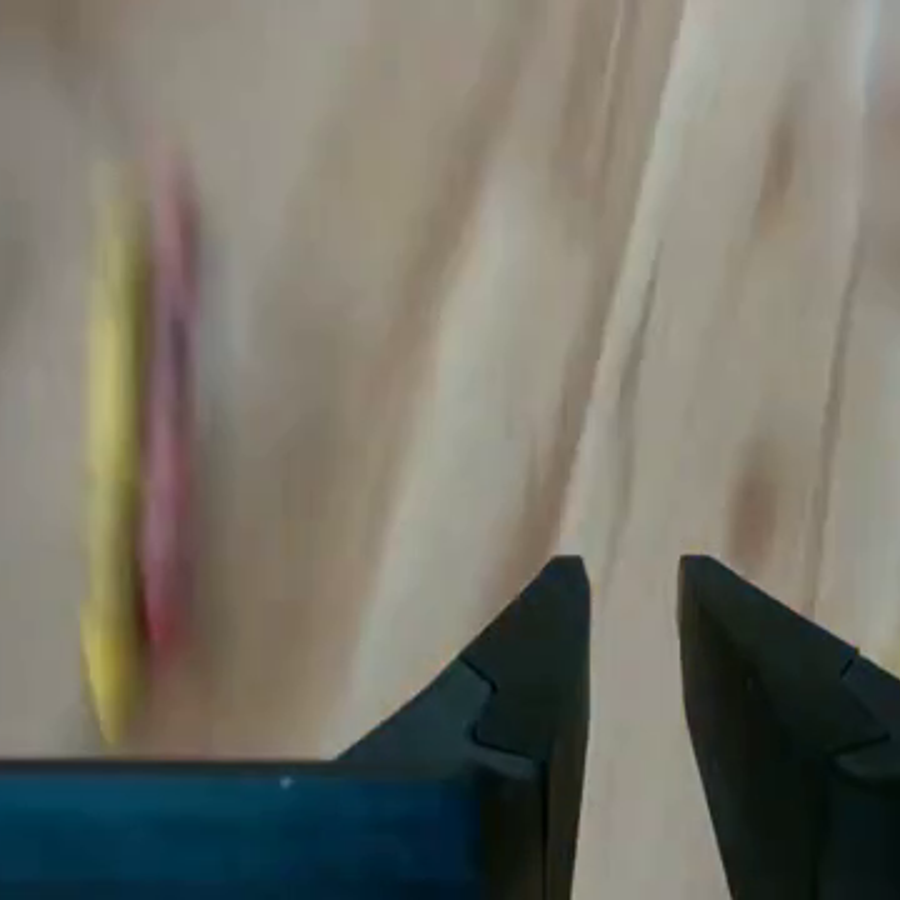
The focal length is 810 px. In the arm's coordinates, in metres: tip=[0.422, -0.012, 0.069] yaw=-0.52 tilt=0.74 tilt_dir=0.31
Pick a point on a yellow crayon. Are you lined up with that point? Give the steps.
Yellow crayon: pixel (113, 638)
Going straight down, the gripper lands at: (413, 598)
Gap right in the picture: about -0.059 m
Gap up in the picture: about -0.007 m
Picture right, in the arm's axes = (cos(yaw), sin(yaw)) = (cos(-0.52), sin(-0.52)) = (0.868, -0.497)
Picture up, in the arm's axes = (-sin(yaw), cos(yaw)) = (0.497, 0.868)
Move = gap right * picture right + gap up * picture up = -0.059 * (0.868, -0.497) + (-0.007) * (0.497, 0.868) = (-0.055, 0.023) m
Target = tip + move = (0.422, -0.012) + (-0.055, 0.023) = (0.367, 0.011) m
Distance to move = sqrt((-0.055)^2 + 0.023^2) = 0.060 m
Lined up (within 0.02 m)? 0.060 >= 0.02, so no
